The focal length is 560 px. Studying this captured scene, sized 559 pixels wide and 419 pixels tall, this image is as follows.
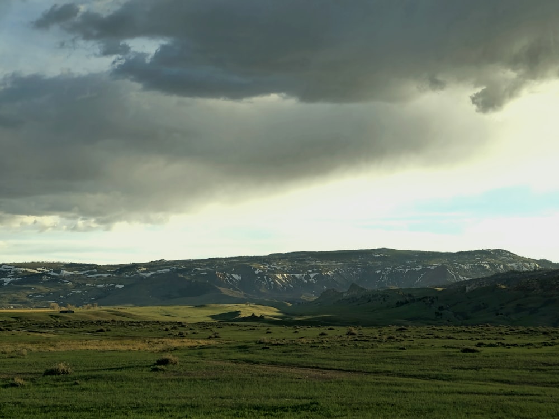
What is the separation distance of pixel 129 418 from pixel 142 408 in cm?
303

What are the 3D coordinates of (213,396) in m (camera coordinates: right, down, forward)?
(-4.22, 12.06, 35.75)

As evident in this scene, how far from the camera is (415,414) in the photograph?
30.0m

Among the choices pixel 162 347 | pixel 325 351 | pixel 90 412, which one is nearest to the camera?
pixel 90 412

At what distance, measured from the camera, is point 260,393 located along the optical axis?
36938 millimetres

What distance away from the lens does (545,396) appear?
3475 cm

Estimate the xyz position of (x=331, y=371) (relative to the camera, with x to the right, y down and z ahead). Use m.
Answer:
(4.59, 14.20, 48.78)

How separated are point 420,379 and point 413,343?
30420 mm

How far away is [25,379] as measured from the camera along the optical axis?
43875mm

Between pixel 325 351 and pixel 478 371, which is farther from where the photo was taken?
pixel 325 351

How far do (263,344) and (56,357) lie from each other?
26182 mm

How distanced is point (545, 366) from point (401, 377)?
44.5 feet

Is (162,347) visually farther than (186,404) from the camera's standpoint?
Yes

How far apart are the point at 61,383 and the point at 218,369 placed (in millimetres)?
13524

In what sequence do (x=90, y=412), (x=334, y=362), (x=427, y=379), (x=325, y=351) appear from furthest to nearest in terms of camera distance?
(x=325, y=351) → (x=334, y=362) → (x=427, y=379) → (x=90, y=412)

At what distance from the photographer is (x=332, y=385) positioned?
4028cm

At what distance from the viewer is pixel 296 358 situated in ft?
188

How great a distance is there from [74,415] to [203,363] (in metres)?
23.6

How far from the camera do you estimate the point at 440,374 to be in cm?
4500

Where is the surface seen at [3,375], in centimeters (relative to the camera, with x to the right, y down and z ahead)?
(-2311, 1386, 4647)

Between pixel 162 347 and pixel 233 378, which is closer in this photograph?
pixel 233 378

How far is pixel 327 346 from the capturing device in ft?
227

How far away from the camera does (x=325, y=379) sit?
43.2m
